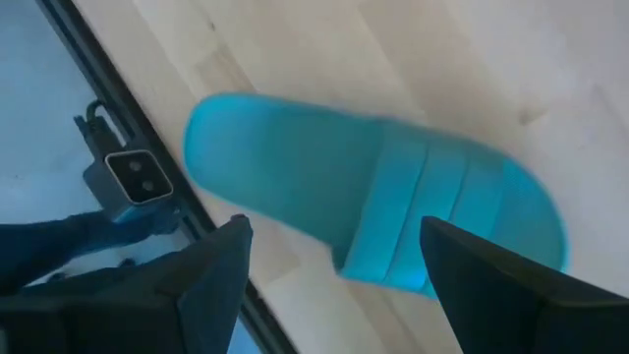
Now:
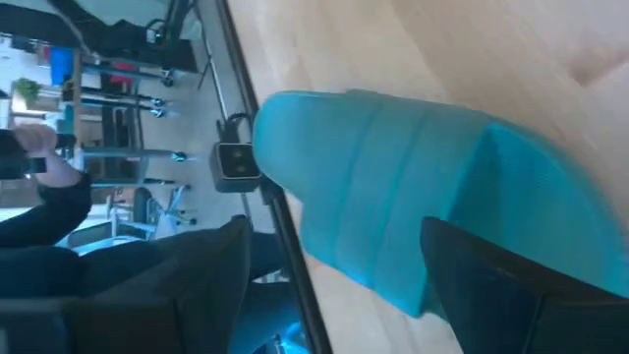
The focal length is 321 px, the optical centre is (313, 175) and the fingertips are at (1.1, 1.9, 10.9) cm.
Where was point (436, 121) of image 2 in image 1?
[479, 158]
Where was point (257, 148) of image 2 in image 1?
[189, 161]
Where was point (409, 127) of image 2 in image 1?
[461, 162]
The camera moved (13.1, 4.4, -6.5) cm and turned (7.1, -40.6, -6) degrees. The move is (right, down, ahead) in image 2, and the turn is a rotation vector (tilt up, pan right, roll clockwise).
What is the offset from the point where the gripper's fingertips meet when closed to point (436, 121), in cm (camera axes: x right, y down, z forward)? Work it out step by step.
Match in image 1: (479, 158)
Lens distortion: small
Corrected for the turn = (479, 158) rotated by (-7.1, 40.6, 6) degrees = (1110, 270)
Shift in x = 1110 - 436 = 674 px
Pixels from centre = 1110 - 313 = 797 px
Depth = (focal length * move right - pixels from centre * move ahead) / shift = (321 * 13.1 - 797 * (-6.5)) / 674 = (4205.1 - (-5180.5)) / 674 = 9385.6 / 674 = 13.9 cm
Right of the camera = (x - centre x) * depth / focal length = (436 - 313) * 13.9 / 321 = 5.3 cm
Down from the camera = (y - centre y) * depth / focal length = (121 - 175) * 13.9 / 321 = -2.3 cm
Offset = (right, down, depth) - fingertips = (5.3, -2.3, 13.9) - (1.1, 1.9, 10.9) = (4.2, -4.2, 3.0) cm
Between the fingers? no
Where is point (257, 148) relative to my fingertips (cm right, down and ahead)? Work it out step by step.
Match in image 1: (189, 161)
Lens distortion: small
Corrected for the turn = (189, 161) rotated by (-7.1, 40.6, 6) degrees = (426, 202)
Shift in x = 426 - 257 = 169 px
Pixels from centre = 426 - 313 = 113 px
Depth = (focal length * move right - pixels from centre * move ahead) / shift = (321 * 13.1 - 113 * (-6.5)) / 169 = (4205.1 - (-734.5)) / 169 = 4939.6 / 169 = 29.2 cm
Right of the camera = (x - centre x) * depth / focal length = (257 - 313) * 29.2 / 321 = -5.1 cm
Down from the camera = (y - centre y) * depth / focal length = (148 - 175) * 29.2 / 321 = -2.5 cm
Offset = (right, down, depth) - fingertips = (-5.1, -2.5, 29.2) - (1.1, 1.9, 10.9) = (-6.2, -4.4, 18.3) cm
Between the fingers? no
